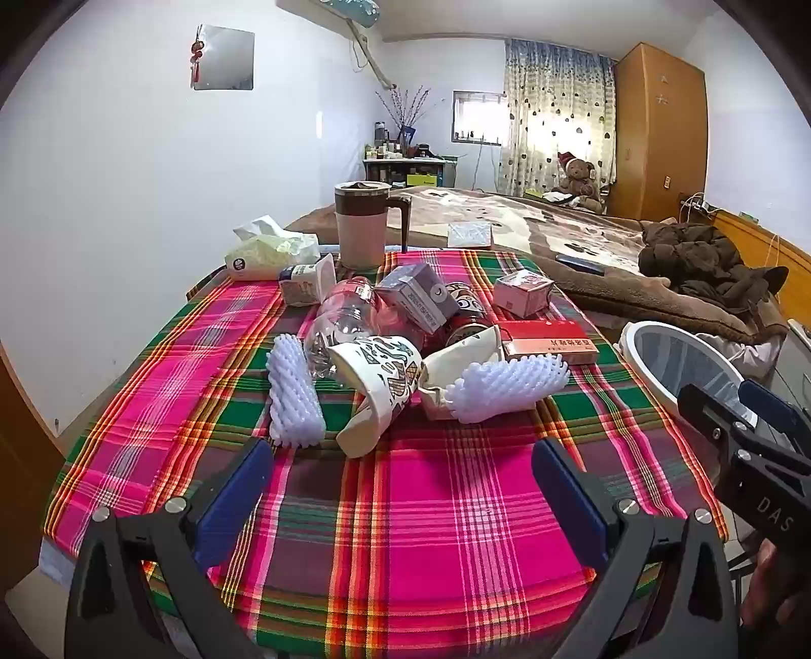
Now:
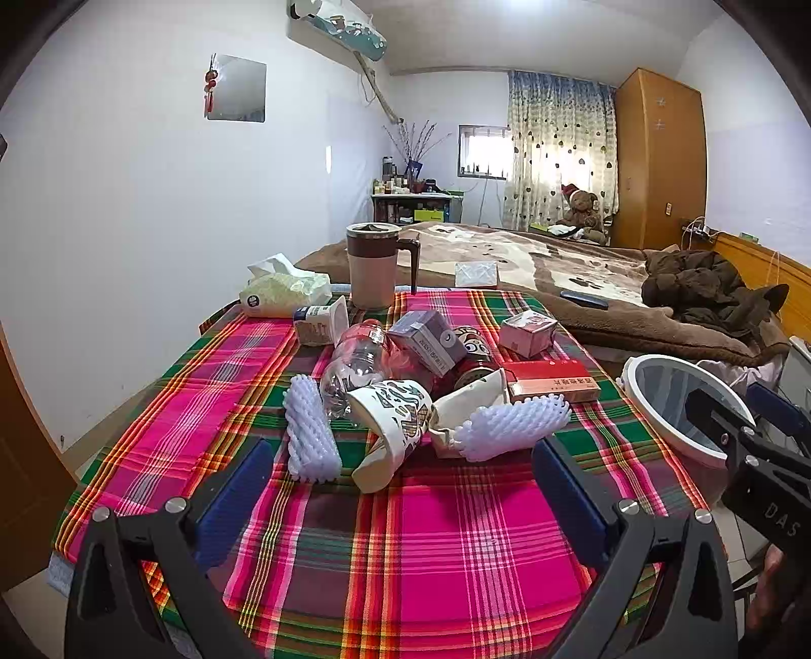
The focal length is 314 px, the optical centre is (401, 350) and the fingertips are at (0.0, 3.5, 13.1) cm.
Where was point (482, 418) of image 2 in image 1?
[475, 376]
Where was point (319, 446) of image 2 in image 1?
[302, 407]
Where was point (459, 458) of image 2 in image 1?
[451, 419]
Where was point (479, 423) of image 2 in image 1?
[472, 381]
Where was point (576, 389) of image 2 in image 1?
[574, 350]
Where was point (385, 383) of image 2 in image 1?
[372, 339]
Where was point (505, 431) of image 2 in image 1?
[500, 390]
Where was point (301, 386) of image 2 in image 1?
[285, 346]
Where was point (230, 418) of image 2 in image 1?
[213, 383]
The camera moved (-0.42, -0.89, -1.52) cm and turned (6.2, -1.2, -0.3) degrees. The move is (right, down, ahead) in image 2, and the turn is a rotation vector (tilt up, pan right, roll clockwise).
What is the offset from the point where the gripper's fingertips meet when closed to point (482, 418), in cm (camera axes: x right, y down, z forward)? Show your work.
In image 1: (475, 376)
Lens distortion: small
Without the rotation = (475, 376) rotated by (-6.2, 1.2, 0.3) degrees = (483, 411)
Disparity in y = 411 - 418 = -7 px, too small to triangulate
Estimated depth ≈ 19.4 cm
Right of the camera ≈ 5.2 cm
Down from the camera ≈ 4.4 cm
Offset = (right, down, depth) - fingertips = (5.2, 4.4, 19.4) - (0.0, 3.5, 13.1) = (5.2, 0.9, 6.3) cm
Would closing now pinch that exact spot? no
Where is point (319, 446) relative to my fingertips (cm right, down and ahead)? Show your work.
In image 1: (302, 407)
Lens distortion: small
Without the rotation = (302, 407) rotated by (-6.2, 1.2, 0.3) degrees = (306, 442)
Disparity in x = 306 - 319 = -13 px
Pixels from centre = 306 - 401 = -95 px
Depth = (focal length * move right - pixels from centre * move ahead) / disparity = (314 * (-0.42) - (-95) * (-1.52)) / (-13) = (-131.88 - 144.4) / (-13) = -276.28 / (-13) = 21.3 cm
Right of the camera ≈ -5.8 cm
Down from the camera ≈ 6.8 cm
Offset = (right, down, depth) - fingertips = (-5.8, 6.8, 21.3) - (0.0, 3.5, 13.1) = (-5.8, 3.3, 8.2) cm
Would closing now pinch that exact spot? no
